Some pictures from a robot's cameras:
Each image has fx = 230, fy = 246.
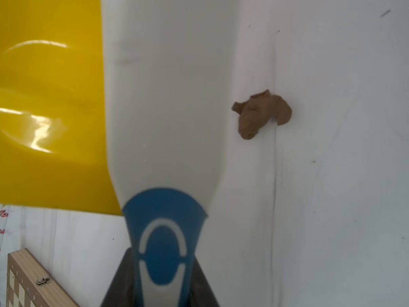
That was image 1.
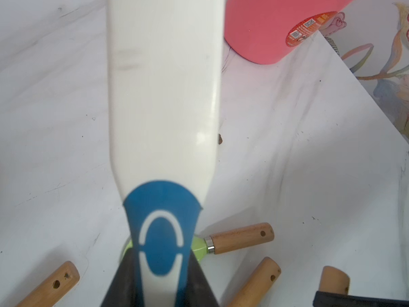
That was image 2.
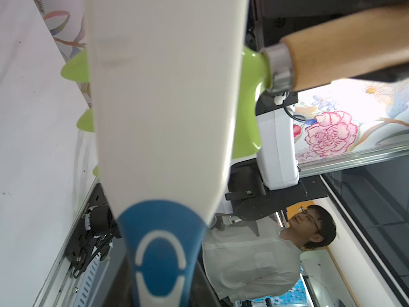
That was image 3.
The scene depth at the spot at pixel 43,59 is 45.8 centimeters.
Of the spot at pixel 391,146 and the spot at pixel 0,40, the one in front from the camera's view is the spot at pixel 0,40.
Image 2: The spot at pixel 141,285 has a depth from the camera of 6.5 centimeters.
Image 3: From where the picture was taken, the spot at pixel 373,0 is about 9.3 centimeters away.
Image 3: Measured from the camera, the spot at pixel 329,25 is 9.3 centimeters away.
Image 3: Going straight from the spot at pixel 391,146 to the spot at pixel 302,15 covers 89.9 centimeters.
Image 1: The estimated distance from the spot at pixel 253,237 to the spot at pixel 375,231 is 6.0 centimeters.
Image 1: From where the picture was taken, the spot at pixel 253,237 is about 16.1 centimeters away.
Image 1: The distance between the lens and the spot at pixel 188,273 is 6.6 centimeters.
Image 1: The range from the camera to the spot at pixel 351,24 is 12.8 centimeters.
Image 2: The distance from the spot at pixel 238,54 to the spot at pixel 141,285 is 47.0 centimeters.
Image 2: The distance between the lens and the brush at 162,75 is 5.8 centimeters.
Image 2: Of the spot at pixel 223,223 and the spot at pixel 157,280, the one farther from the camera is the spot at pixel 223,223.
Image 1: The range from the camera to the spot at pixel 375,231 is 13.0 centimeters.
